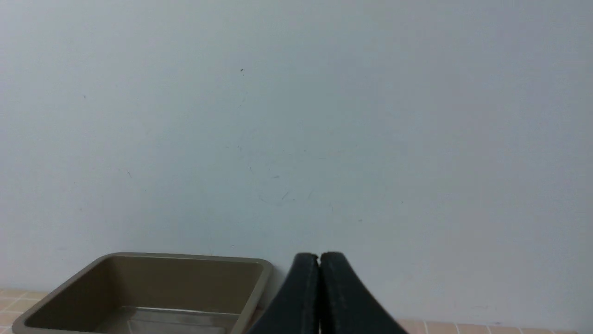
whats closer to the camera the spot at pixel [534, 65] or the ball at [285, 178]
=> There isn't a ball in this view.
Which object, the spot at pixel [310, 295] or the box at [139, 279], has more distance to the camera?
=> The box at [139, 279].
